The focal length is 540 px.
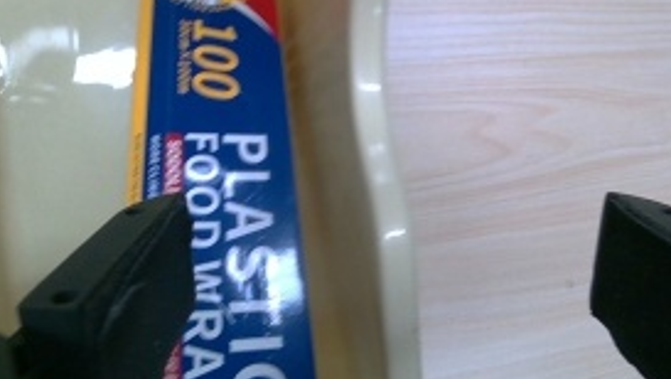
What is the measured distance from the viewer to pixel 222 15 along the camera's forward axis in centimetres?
19.9

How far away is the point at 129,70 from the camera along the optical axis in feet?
0.87

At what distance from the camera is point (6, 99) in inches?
9.89

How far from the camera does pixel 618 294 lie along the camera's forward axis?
9.3 centimetres

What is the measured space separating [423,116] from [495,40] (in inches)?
2.41

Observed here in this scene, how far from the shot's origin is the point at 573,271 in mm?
328

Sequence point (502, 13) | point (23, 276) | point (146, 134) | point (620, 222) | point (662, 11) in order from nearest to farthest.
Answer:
point (620, 222) → point (146, 134) → point (23, 276) → point (502, 13) → point (662, 11)

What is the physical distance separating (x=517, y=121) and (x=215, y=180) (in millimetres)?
206

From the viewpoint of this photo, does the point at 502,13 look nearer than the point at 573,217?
Yes

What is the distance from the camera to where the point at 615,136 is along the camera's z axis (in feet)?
1.07

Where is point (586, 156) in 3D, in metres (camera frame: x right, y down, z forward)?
(0.153, -0.020, 0.323)

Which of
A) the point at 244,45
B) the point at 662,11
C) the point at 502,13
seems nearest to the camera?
the point at 244,45

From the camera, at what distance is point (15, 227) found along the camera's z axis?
254 mm

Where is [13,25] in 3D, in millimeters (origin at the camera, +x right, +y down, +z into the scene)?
(-151, -77, 250)

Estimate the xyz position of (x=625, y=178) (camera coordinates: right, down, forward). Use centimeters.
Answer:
(18.1, -0.7, 33.1)

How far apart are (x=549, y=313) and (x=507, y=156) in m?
0.10

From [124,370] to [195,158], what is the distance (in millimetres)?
105

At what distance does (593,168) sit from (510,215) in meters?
0.06

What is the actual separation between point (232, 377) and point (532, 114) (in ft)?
0.79

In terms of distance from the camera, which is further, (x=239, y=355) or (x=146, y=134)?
(x=146, y=134)

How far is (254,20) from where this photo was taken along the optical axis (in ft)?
0.66

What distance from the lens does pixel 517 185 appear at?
0.32m

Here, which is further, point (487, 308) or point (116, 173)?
point (487, 308)
